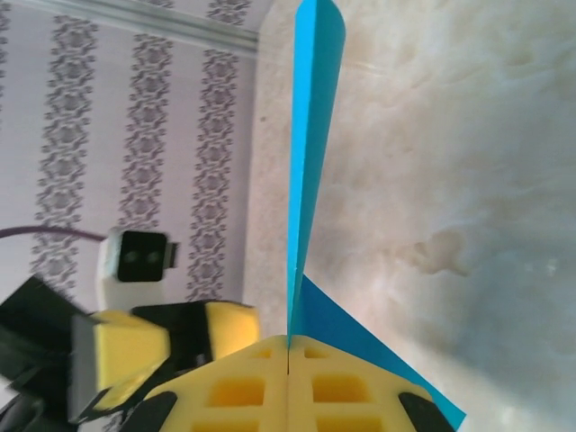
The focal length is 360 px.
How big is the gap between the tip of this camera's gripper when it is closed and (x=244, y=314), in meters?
0.162

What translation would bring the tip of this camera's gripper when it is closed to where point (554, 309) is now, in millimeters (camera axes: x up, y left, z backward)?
(-3, -114, -57)

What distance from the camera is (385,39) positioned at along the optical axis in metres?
0.287

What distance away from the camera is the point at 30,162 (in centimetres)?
60.0

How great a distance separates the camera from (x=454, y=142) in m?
0.210

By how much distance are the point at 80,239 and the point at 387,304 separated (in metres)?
0.572

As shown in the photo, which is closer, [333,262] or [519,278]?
[519,278]

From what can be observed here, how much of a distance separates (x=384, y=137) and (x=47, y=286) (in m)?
0.295

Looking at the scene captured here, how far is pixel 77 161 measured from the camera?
2.050ft

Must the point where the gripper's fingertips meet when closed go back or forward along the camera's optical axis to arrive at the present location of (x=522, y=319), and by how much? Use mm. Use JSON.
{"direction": "forward", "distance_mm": 70}

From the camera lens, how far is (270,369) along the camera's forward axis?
72 millimetres

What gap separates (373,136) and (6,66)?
0.658m

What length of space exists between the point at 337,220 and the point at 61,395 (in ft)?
0.893

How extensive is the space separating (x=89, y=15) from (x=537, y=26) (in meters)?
0.728

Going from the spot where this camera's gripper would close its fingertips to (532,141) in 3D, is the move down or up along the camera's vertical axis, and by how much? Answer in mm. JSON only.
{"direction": "up", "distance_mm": 72}

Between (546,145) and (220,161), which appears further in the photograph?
(220,161)

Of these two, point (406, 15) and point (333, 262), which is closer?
point (406, 15)

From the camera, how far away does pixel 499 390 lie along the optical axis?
0.170m

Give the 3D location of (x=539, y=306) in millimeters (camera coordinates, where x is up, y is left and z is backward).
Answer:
(-39, -112, -156)

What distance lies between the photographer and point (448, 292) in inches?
8.07

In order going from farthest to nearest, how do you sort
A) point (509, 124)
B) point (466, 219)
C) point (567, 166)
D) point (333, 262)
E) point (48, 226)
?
1. point (48, 226)
2. point (333, 262)
3. point (466, 219)
4. point (509, 124)
5. point (567, 166)

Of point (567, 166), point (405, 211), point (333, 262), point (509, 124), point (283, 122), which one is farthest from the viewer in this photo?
point (283, 122)

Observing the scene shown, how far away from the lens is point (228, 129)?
0.716 metres

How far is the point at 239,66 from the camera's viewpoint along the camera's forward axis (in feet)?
2.357

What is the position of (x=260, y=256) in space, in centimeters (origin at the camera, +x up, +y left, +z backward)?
(-6.1, 4.6, -58.3)

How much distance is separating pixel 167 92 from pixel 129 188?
200 millimetres

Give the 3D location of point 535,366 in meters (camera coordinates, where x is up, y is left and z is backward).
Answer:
(-0.065, -0.110, -0.156)
